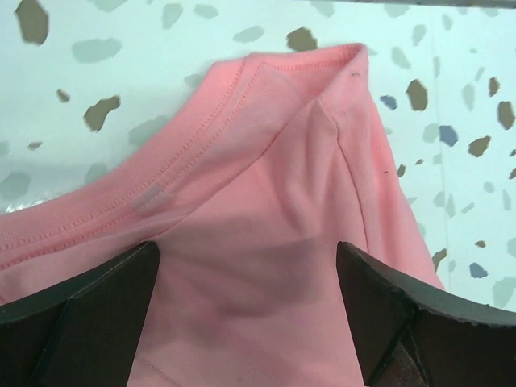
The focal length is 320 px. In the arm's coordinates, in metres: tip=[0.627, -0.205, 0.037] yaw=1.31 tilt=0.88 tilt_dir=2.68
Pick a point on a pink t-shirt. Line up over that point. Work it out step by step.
Pink t-shirt: pixel (271, 169)
Going straight down, the gripper lands at: (244, 247)
Gap right in the picture ≈ 0.014 m
Gap up in the picture ≈ 0.038 m
Picture right, in the arm's axes = (cos(yaw), sin(yaw)) = (cos(1.31), sin(1.31)) = (0.258, 0.966)
Picture up, in the arm's axes = (-sin(yaw), cos(yaw)) = (-0.966, 0.258)
Move = gap right * picture right + gap up * picture up = 0.014 * (0.258, 0.966) + 0.038 * (-0.966, 0.258) = (-0.033, 0.023) m
Target = tip + move = (0.627, -0.205) + (-0.033, 0.023) = (0.594, -0.182) m
Length of the move = sqrt((-0.033)^2 + 0.023^2) = 0.040 m
Lined up to begin with (within 0.02 m)? 0.040 >= 0.02, so no
